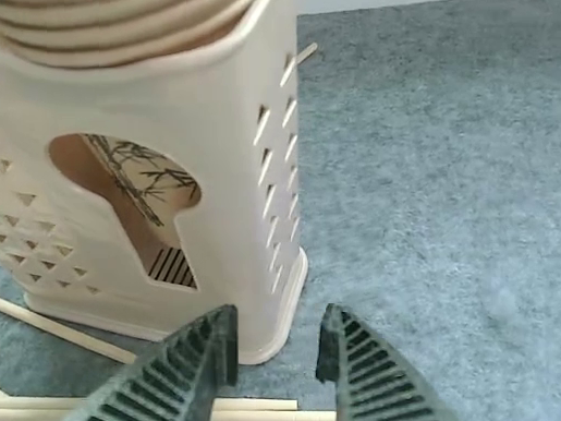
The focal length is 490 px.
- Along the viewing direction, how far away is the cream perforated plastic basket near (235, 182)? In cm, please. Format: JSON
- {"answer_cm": 14.1}
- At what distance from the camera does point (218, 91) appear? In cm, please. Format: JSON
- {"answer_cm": 11.6}
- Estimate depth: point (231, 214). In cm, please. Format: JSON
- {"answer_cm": 15.1}
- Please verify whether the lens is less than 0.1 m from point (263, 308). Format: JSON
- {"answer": false}
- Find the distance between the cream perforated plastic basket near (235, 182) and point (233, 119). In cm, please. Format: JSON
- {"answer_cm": 2.2}
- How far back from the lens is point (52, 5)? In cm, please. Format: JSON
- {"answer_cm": 10.4}
